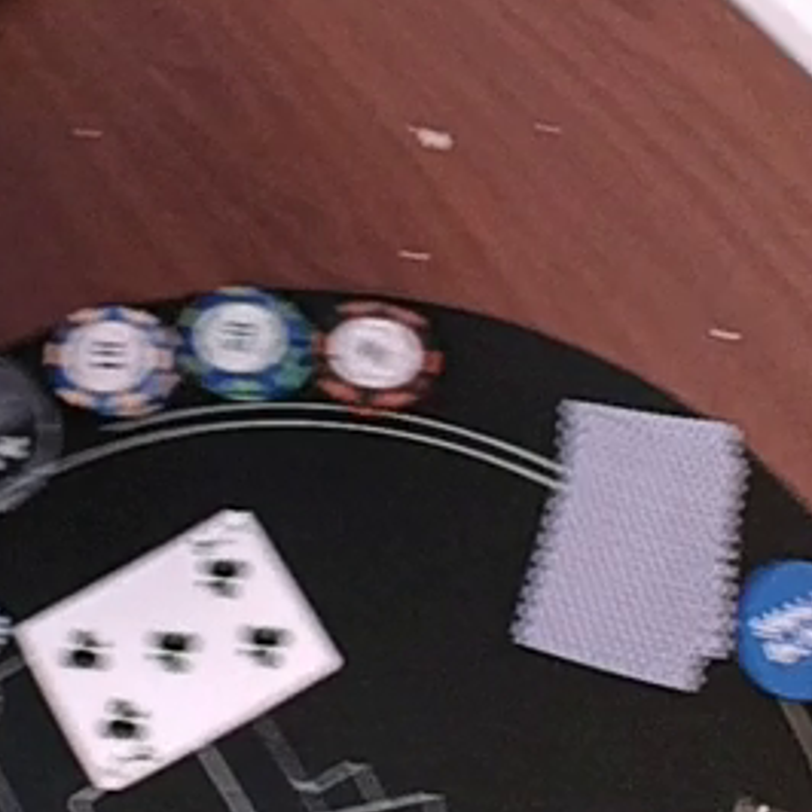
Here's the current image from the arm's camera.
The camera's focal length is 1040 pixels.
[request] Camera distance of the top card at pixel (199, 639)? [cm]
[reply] 32.6
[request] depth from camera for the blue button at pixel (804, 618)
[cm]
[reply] 31.1
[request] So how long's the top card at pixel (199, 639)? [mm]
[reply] 90
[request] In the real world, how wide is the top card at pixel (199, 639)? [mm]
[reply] 63
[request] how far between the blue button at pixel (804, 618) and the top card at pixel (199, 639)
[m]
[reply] 0.205
